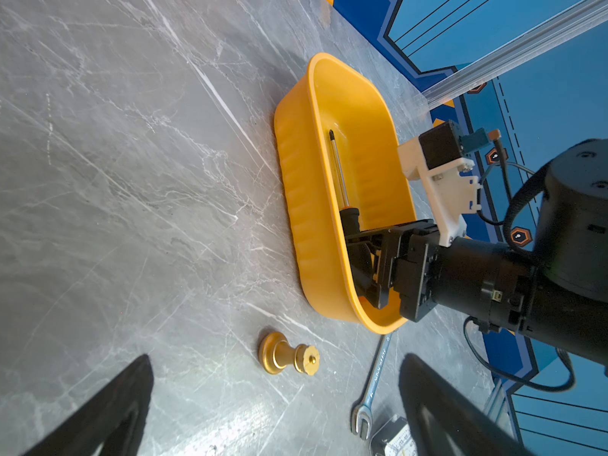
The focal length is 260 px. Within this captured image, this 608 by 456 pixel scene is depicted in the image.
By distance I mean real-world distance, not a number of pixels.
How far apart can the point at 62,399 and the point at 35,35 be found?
0.613ft

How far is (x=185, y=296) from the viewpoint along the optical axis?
167mm

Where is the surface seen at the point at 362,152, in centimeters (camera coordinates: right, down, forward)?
(7.7, -9.5, 35.1)

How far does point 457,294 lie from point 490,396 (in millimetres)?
560

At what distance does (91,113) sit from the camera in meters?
0.146

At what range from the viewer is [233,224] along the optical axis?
0.673 ft

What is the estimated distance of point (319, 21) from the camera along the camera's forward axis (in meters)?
0.386

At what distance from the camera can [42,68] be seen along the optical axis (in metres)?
0.132

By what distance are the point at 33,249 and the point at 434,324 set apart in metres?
0.521

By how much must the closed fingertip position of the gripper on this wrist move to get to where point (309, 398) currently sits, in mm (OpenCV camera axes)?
(14, 91, 135)

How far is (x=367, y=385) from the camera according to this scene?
295 millimetres

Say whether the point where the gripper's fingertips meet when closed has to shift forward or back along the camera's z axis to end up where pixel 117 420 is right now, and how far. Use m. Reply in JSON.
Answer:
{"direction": "back", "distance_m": 0.026}

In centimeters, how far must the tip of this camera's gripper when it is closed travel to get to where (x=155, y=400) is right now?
10.3

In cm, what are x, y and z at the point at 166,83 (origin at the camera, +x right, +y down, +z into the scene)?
(-10.6, -10.4, 18.6)

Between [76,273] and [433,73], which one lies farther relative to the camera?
[433,73]

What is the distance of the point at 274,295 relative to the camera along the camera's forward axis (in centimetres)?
22.2

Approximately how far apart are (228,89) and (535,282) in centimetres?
27.6

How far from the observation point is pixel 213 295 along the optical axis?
0.182m

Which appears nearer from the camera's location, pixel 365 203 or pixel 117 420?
pixel 117 420

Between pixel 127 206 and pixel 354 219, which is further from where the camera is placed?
pixel 354 219

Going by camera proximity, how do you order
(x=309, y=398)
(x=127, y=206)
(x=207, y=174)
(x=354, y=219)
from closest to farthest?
1. (x=127, y=206)
2. (x=207, y=174)
3. (x=309, y=398)
4. (x=354, y=219)

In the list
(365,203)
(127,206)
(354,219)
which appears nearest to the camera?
(127,206)

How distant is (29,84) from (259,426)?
0.251 m

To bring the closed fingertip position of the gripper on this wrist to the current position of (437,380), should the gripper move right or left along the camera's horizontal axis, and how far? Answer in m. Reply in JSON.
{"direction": "right", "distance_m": 0.051}

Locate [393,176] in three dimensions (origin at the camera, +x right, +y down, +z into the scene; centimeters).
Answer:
(11.0, -6.0, 33.1)

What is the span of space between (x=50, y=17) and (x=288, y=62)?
0.739 feet

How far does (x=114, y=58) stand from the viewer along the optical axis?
16.1 centimetres
